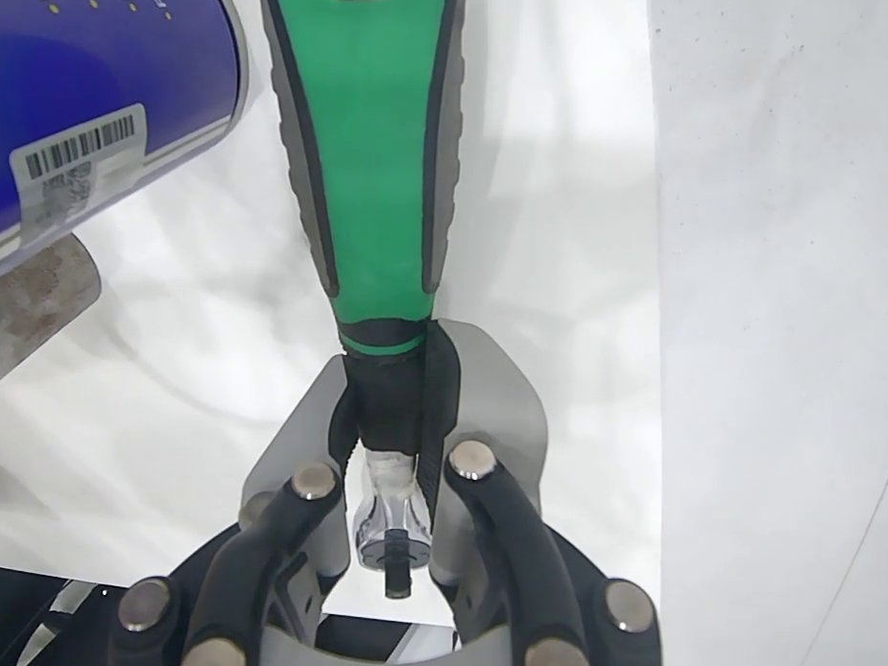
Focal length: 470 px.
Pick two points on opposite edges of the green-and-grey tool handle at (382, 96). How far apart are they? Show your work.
Actual size ≈ 2.7 cm
Endpoints: (278, 99), (458, 94)
Size in pixels = √((458 - 278)² + (99 - 94)²) = 180 px
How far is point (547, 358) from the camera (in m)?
0.126
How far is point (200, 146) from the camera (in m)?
0.094
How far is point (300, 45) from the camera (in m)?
0.062
